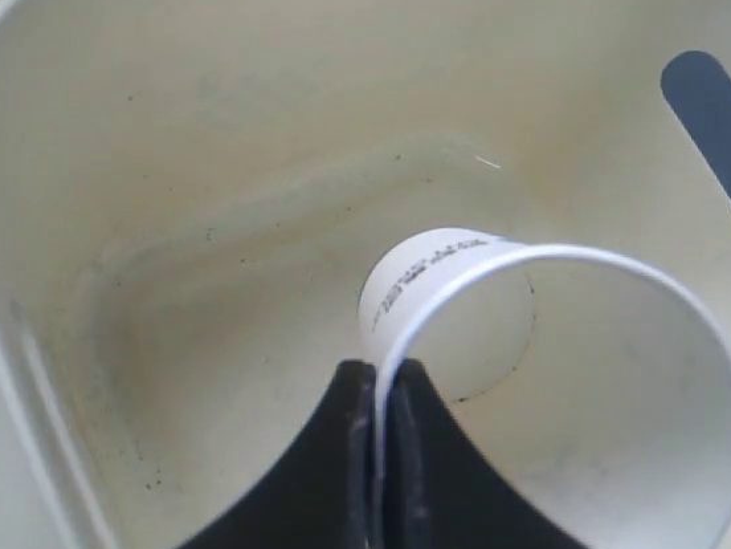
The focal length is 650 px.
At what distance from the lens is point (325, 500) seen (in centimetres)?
7.5

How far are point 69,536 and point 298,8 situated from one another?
0.583 ft

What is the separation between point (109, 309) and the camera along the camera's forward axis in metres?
0.269

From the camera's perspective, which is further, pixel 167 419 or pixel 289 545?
pixel 167 419

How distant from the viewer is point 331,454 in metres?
0.086

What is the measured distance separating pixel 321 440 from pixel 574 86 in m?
0.243

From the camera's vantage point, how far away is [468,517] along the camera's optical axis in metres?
0.071

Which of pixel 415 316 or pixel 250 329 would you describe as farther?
pixel 250 329

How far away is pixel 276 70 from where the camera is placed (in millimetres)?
216

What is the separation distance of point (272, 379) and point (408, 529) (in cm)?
20.8

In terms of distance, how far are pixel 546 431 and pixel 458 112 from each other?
17.5cm

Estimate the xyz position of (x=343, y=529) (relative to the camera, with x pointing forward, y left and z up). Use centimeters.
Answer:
(6.9, 0.2, -2.6)

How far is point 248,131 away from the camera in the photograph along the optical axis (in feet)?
0.812

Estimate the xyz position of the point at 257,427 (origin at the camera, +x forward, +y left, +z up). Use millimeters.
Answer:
(270, 43, -61)

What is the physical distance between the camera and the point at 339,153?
0.294 meters

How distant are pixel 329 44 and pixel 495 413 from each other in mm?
127

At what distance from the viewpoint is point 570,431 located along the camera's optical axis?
6.41 inches

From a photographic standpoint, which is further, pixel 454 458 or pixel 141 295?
pixel 141 295

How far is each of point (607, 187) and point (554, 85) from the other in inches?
2.09

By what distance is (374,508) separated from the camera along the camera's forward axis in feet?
0.339

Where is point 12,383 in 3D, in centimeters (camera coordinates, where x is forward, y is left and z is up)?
(22.4, 11.6, -3.6)

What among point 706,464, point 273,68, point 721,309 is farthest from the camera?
point 721,309

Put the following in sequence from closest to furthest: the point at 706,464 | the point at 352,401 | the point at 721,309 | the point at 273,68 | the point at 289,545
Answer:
the point at 289,545, the point at 352,401, the point at 706,464, the point at 273,68, the point at 721,309
